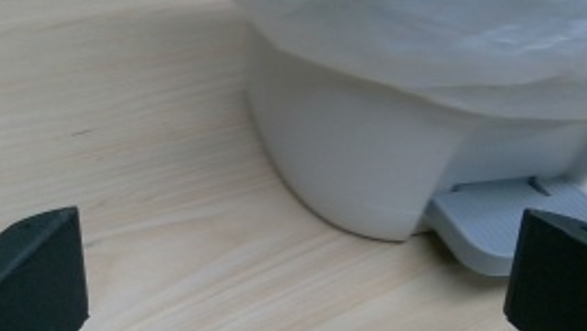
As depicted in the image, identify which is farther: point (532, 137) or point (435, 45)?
point (532, 137)

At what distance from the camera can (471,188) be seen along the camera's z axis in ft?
0.667

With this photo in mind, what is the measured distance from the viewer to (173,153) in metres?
0.250

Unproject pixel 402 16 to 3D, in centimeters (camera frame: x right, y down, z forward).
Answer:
(3.0, -4.2, 14.1)

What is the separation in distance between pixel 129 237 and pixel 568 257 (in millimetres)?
167

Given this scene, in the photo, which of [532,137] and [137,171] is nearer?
[532,137]

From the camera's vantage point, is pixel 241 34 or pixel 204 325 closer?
pixel 204 325

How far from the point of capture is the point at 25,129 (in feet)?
0.832

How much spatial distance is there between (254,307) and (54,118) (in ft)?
0.553

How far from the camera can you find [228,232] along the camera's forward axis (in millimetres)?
211

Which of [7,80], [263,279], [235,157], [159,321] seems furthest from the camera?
[7,80]

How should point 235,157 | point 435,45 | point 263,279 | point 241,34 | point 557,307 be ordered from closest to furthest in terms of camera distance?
point 557,307 → point 435,45 → point 263,279 → point 235,157 → point 241,34

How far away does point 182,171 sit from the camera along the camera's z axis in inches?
9.45

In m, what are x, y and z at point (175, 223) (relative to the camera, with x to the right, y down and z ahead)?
(-0.053, 0.026, 0.211)

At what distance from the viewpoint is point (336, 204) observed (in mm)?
206

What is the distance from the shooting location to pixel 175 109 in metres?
0.283

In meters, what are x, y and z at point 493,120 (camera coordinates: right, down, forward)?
(0.068, -0.015, 0.172)

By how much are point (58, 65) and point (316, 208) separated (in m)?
0.210

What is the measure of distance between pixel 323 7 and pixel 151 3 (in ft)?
0.978

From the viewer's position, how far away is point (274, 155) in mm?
234

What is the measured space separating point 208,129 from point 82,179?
75 mm

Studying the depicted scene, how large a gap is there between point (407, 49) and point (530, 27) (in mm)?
32

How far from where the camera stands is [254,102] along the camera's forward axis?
0.256 metres
